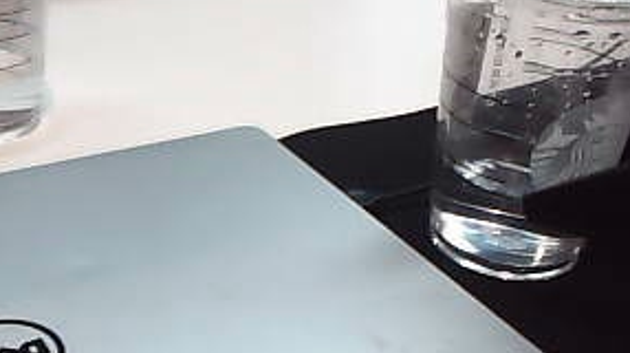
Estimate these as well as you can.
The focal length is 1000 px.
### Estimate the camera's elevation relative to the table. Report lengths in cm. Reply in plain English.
The camera is at 22.5 cm.

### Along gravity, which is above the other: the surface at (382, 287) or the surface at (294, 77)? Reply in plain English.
The surface at (382, 287) is higher.

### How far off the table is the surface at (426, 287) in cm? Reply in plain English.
It's 2.0 cm up.

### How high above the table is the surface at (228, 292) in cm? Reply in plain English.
Its height is 2.0 cm.

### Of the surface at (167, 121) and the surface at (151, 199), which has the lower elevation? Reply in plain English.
The surface at (167, 121) is lower.

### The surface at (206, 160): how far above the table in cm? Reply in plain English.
It's 2.1 cm up.

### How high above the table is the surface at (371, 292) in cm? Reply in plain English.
It's 2.0 cm up.

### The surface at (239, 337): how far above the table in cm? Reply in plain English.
It's 2.0 cm up.

